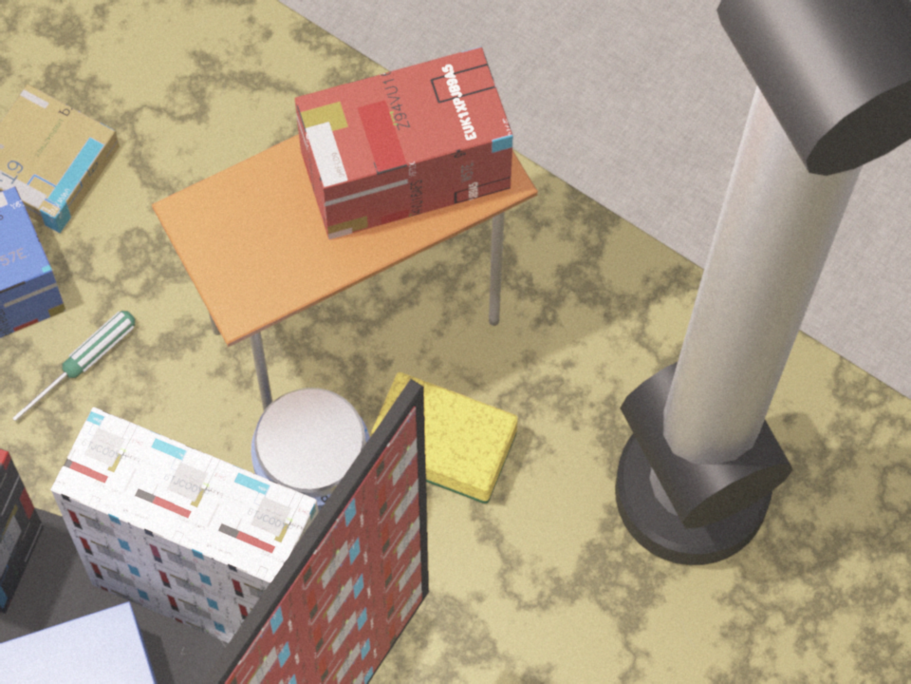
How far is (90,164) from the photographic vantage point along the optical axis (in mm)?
1916

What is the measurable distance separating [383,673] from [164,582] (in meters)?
0.171

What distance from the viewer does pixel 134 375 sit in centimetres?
188.8

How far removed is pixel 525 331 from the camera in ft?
6.237

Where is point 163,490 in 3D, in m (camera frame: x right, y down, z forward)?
(-0.177, 0.090, 1.640)

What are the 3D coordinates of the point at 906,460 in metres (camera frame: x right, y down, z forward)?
(0.312, 0.082, 1.867)

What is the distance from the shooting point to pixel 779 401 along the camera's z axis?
6.175 ft

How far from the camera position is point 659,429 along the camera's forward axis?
172.8cm

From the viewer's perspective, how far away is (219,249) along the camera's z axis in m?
1.686

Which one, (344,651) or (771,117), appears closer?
(771,117)

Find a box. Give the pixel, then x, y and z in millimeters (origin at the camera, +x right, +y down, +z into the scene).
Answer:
[176, 524], at (-169, 110, 1632)

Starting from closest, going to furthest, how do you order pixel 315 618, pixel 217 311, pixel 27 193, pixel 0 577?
pixel 315 618 < pixel 217 311 < pixel 0 577 < pixel 27 193

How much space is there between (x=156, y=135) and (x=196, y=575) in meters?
0.407

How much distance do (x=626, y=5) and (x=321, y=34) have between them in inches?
43.07

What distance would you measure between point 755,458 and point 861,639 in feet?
0.618

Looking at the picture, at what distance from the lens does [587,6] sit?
302.9 cm

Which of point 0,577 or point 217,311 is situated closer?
point 217,311

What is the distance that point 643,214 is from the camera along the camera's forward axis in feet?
9.633
